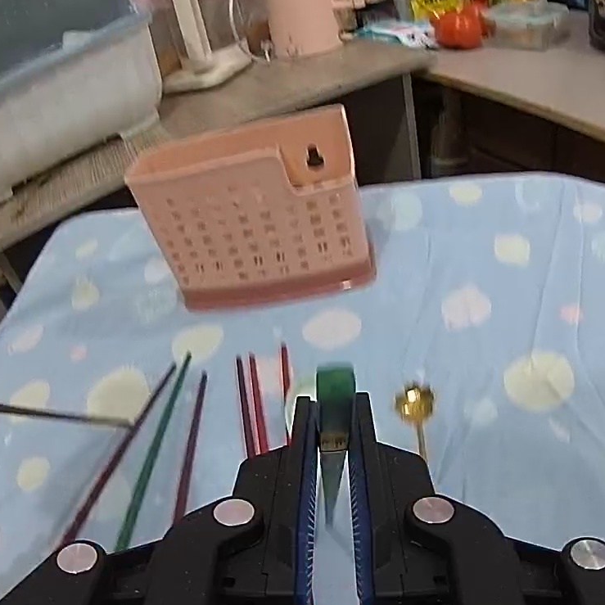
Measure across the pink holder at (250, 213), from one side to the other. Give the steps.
True span ≈ 15.9 cm
Opposite edges: (232, 129), (266, 302)
Span in pixels = √((266 - 232)² + (302 - 129)²) = 176 px
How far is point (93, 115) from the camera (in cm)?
67.5
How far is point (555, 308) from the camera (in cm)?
38.0
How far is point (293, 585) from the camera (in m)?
0.063
